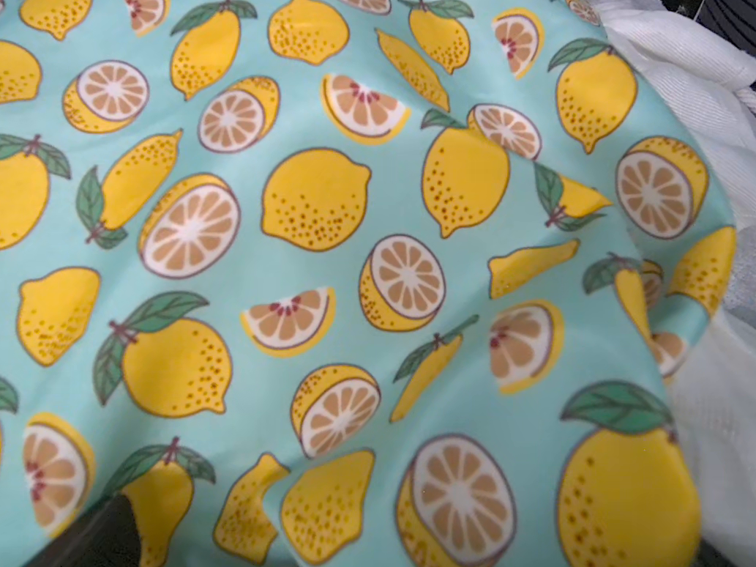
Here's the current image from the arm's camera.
Quick one: fingertip distance to the lemon pillowcase at pixel (256, 190) (millimeters)? Answer: 68 millimetres.
